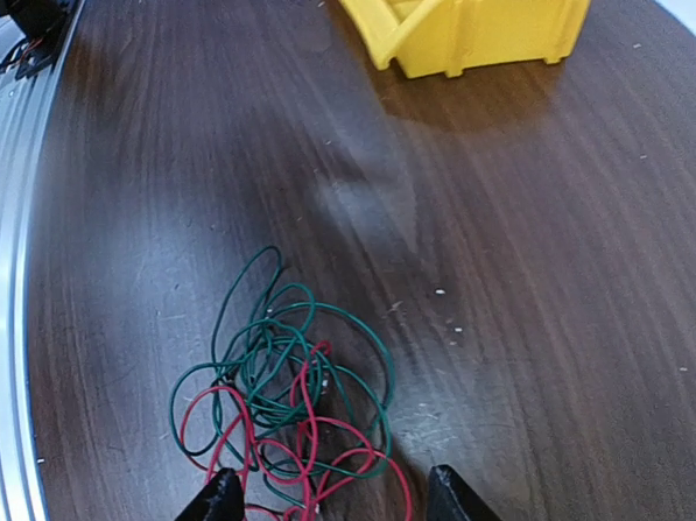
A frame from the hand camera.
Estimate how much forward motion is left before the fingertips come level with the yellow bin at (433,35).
193 mm
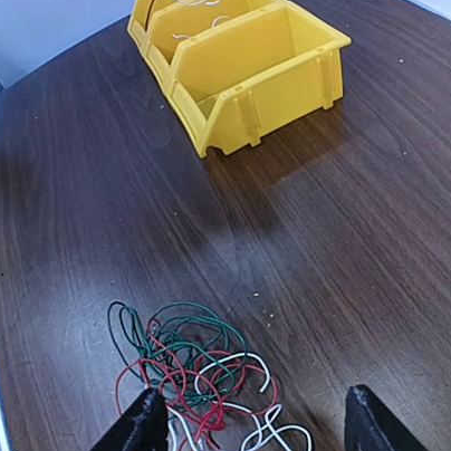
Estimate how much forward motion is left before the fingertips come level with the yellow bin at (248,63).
403 mm
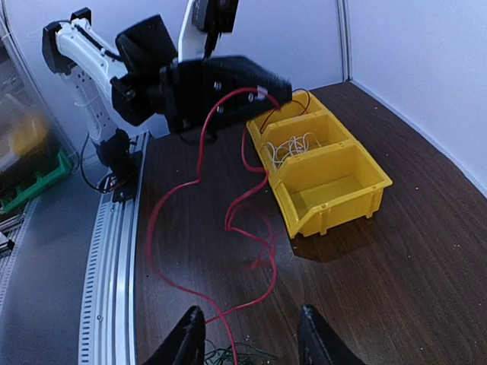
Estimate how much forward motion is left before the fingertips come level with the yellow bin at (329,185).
379 mm
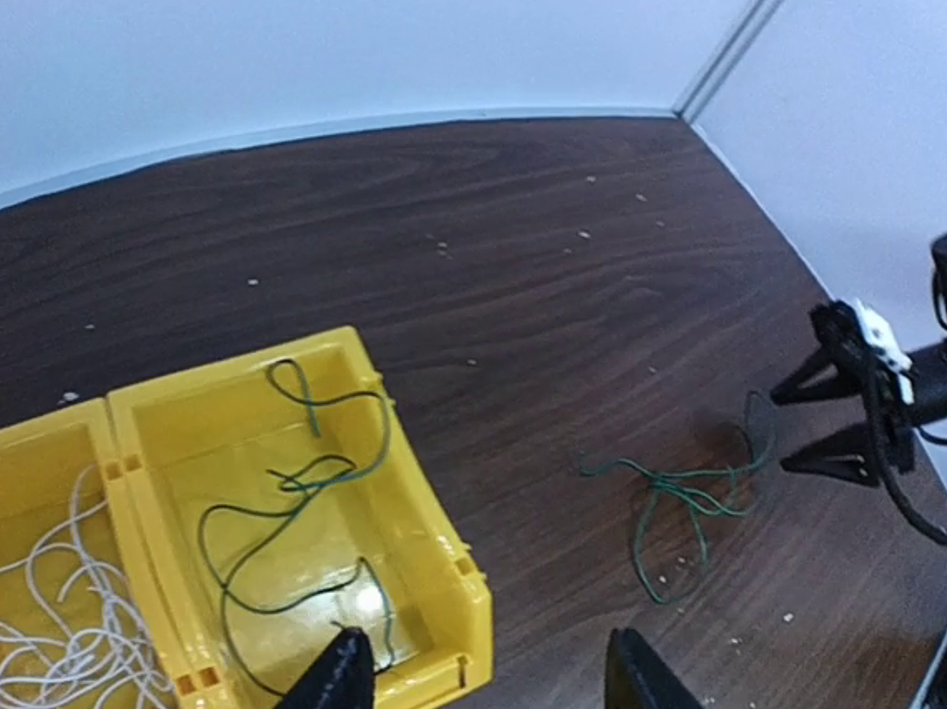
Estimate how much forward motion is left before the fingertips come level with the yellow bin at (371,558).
151 mm
